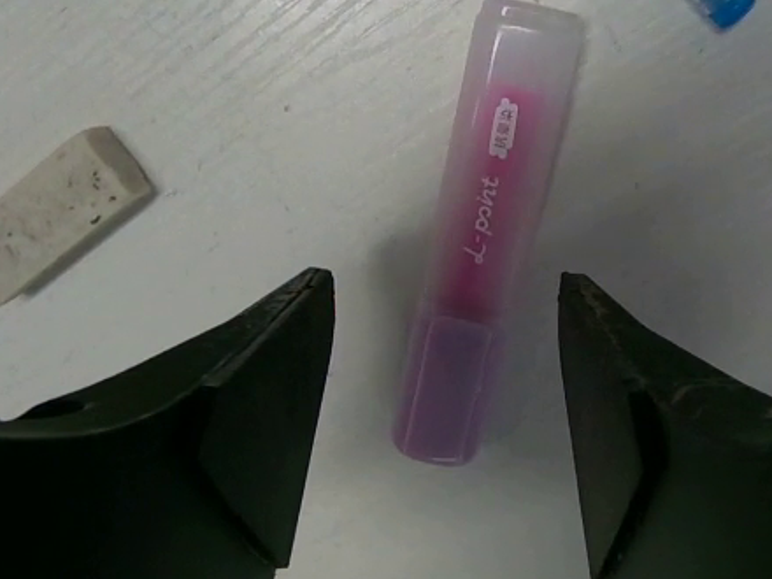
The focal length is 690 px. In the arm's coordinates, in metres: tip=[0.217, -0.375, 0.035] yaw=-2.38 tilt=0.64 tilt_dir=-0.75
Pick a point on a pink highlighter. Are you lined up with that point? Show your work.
Pink highlighter: pixel (490, 220)
Going straight down, the gripper lands at: (449, 263)
Error right in the image ≈ 0.010 m
Error up in the image ≈ 0.011 m
Image right, in the arm's axes = (cos(yaw), sin(yaw)) = (cos(-2.38), sin(-2.38)) = (-0.724, -0.690)
Image up, in the arm's axes = (-sin(yaw), cos(yaw)) = (0.690, -0.724)
Move = error right · image right + error up · image up = 0.010 · (-0.724, -0.690) + 0.011 · (0.690, -0.724) = (0.000, -0.015) m
Target = tip + move = (0.217, -0.375) + (0.000, -0.015) = (0.217, -0.390) m
Distance to move = √(0.000² + (-0.015)²) = 0.015 m
Lined up (within 0.02 m)? 0.015 < 0.02, so yes
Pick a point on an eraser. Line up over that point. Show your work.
Eraser: pixel (48, 214)
Going straight down, the gripper lands at: (449, 263)
Error right in the image ≈ -0.101 m
Error up in the image ≈ 0.010 m
Image right, in the arm's axes = (cos(yaw), sin(yaw)) = (cos(-2.38), sin(-2.38)) = (-0.724, -0.690)
Image up, in the arm's axes = (-sin(yaw), cos(yaw)) = (0.690, -0.724)
Move = error right · image right + error up · image up = -0.101 · (-0.724, -0.690) + 0.010 · (0.690, -0.724) = (0.080, 0.062) m
Target = tip + move = (0.217, -0.375) + (0.080, 0.062) = (0.297, -0.313) m
Distance to move = √(0.080² + 0.062²) = 0.101 m
Already lined up (within 0.02 m)? 0.101 ≥ 0.02, so no
